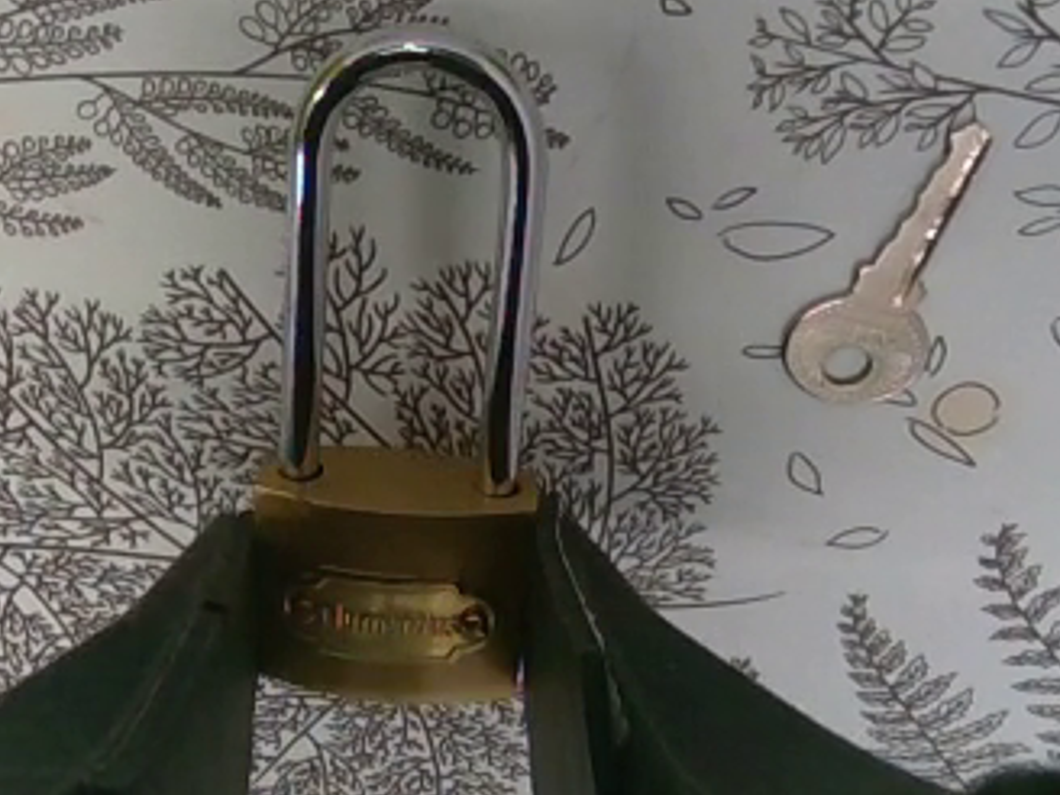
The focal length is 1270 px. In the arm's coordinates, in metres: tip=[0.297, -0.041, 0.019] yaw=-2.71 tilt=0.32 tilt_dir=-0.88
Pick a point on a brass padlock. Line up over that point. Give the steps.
Brass padlock: at (395, 554)
Where the gripper would land: (396, 539)
Offset right in the picture ≈ 0.002 m
Offset up in the picture ≈ 0.008 m
Picture right, in the arm's axes = (cos(yaw), sin(yaw)) = (cos(-2.71), sin(-2.71)) = (-0.908, -0.418)
Picture up, in the arm's axes = (-sin(yaw), cos(yaw)) = (0.418, -0.908)
Move = offset right · picture right + offset up · picture up = 0.002 · (-0.908, -0.418) + 0.008 · (0.418, -0.908) = (0.002, -0.008) m
Goal = tip + move = (0.297, -0.041) + (0.002, -0.008) = (0.299, -0.049) m
Distance to move = √(0.002² + (-0.008)²) = 0.008 m
Lined up already (within 0.02 m)? 0.008 < 0.02, so yes
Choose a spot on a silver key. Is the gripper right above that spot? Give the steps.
Silver key: at (854, 347)
Where the gripper would land: (396, 539)
Offset right in the picture ≈ 0.051 m
Offset up in the picture ≈ 0.024 m
Picture right, in the arm's axes = (cos(yaw), sin(yaw)) = (cos(-2.71), sin(-2.71)) = (-0.908, -0.418)
Picture up, in the arm's axes = (-sin(yaw), cos(yaw)) = (0.418, -0.908)
Move = offset right · picture right + offset up · picture up = 0.051 · (-0.908, -0.418) + 0.024 · (0.418, -0.908) = (-0.036, -0.043) m
Goal = tip + move = (0.297, -0.041) + (-0.036, -0.043) = (0.261, -0.084) m
Distance to move = √((-0.036)² + (-0.043)²) = 0.056 m
Lined up (within 0.02 m)? 0.056 ≥ 0.02, so no
